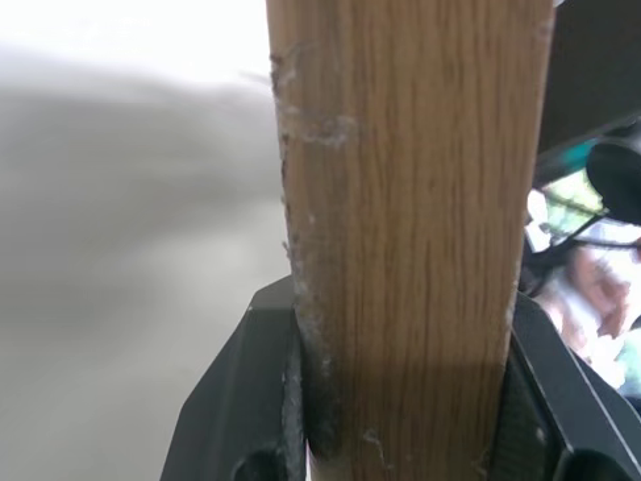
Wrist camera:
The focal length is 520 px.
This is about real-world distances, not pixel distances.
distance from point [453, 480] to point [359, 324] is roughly 1.2 in
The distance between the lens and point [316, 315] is 2.5 in.
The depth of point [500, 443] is 2.7 in.
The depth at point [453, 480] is 2.9 in.
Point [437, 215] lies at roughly 2.3 in from the camera.
